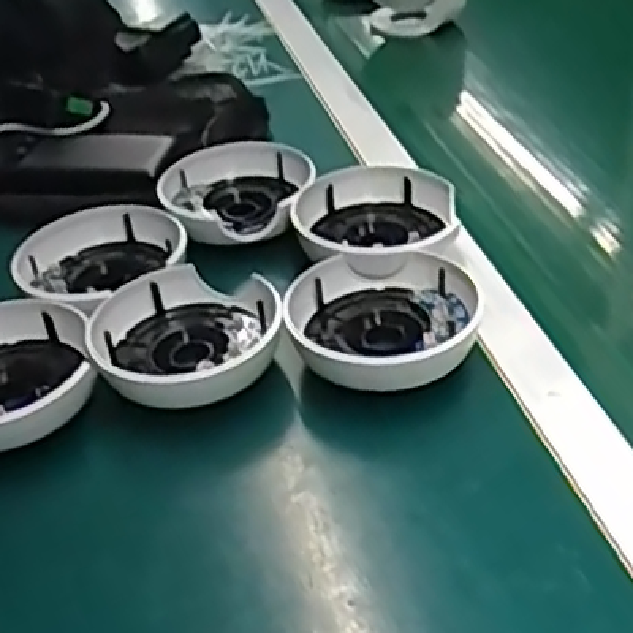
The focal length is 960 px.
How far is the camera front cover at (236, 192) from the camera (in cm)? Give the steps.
Edges: (155, 191), (316, 174)
Physical size ≈ 12.7 cm
Size in the image = √((316 - 155)² + (191 - 174)²) = 162 px
Distance from the camera = focal length × physical size / size in the image = 960 × 12.7 / 162 = 75.3 cm
